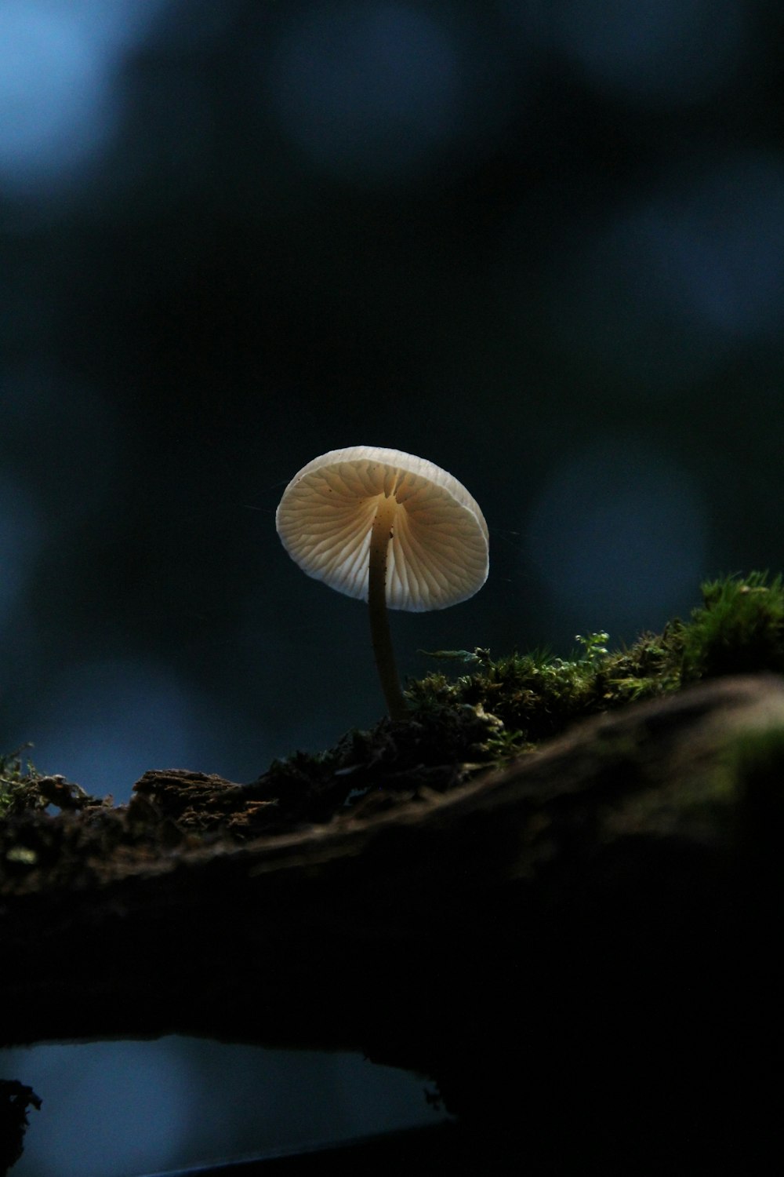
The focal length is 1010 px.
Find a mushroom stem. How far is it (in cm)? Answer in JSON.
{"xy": [380, 606], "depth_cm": 10.5}
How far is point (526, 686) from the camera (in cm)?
9.0
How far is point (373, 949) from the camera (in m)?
0.061
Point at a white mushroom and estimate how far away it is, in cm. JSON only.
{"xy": [386, 537], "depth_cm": 10.9}
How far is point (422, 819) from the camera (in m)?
0.059
